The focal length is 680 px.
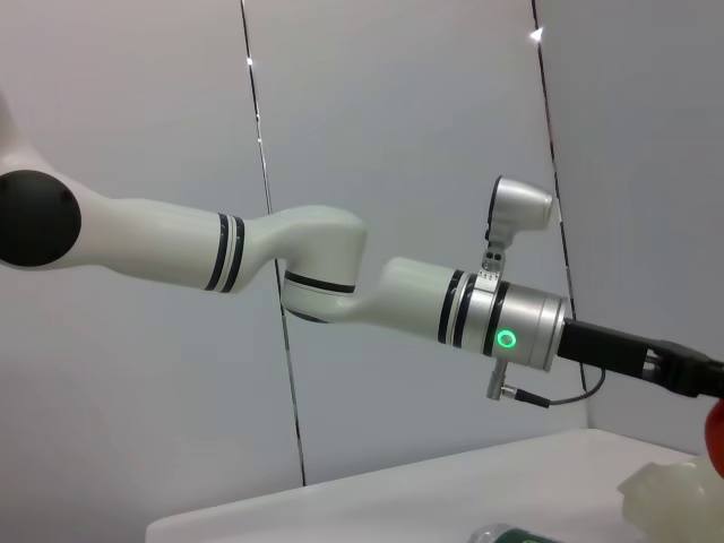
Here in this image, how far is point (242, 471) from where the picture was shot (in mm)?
860

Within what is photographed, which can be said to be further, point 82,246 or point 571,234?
point 571,234

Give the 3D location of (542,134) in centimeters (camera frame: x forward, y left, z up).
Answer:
(96.7, -24.3, 19.6)

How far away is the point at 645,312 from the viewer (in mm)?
832

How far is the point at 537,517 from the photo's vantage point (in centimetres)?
65.1

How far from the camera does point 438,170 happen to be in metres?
0.932

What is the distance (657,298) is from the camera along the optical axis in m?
0.807

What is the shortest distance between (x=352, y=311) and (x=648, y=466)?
0.935ft

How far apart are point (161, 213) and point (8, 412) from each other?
45.9cm

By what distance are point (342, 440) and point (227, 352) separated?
187 millimetres

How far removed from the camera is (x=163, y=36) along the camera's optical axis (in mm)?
858

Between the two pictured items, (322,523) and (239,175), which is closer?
(322,523)

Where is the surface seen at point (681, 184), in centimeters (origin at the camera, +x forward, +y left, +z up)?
(75.2, -33.9, 9.6)

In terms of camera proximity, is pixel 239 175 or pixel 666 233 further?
pixel 239 175

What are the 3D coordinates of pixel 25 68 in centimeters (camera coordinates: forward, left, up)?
(81.6, 40.6, 24.2)

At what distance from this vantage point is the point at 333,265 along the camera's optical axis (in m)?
0.526

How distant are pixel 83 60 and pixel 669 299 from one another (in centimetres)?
74.6

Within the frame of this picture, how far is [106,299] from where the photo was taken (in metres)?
0.827

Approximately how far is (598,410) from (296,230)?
1.996 ft

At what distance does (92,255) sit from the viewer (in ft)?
1.490

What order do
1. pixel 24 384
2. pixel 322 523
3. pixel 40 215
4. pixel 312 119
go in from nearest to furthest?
pixel 40 215 → pixel 322 523 → pixel 24 384 → pixel 312 119

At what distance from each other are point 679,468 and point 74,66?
78.3cm

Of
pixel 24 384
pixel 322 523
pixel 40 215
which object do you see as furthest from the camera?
pixel 24 384
